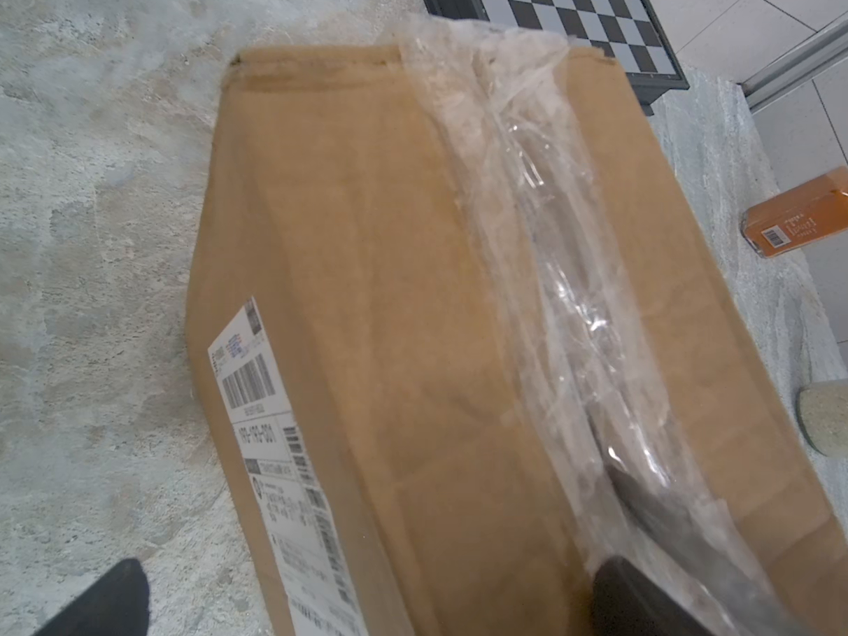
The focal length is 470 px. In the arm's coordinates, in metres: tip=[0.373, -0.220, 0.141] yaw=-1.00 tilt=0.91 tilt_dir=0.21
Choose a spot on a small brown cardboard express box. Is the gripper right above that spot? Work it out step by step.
Small brown cardboard express box: pixel (407, 518)
Spot straight below the gripper: (364, 585)
Error right in the picture ≈ -0.003 m
Error up in the picture ≈ 0.012 m
Picture right, in the arm's axes = (cos(yaw), sin(yaw)) = (cos(-1.00), sin(-1.00)) = (0.540, -0.841)
Picture up, in the arm's axes = (-sin(yaw), cos(yaw)) = (0.841, 0.540)
Move = error right × picture right + error up × picture up = -0.003 × (0.540, -0.841) + 0.012 × (0.841, 0.540) = (0.008, 0.009) m
New position = tip + move = (0.373, -0.220) + (0.008, 0.009) = (0.381, -0.211) m
Distance to move = √(0.008² + 0.009²) = 0.012 m
Lined up (within 0.02 m)? 0.012 < 0.02, so yes
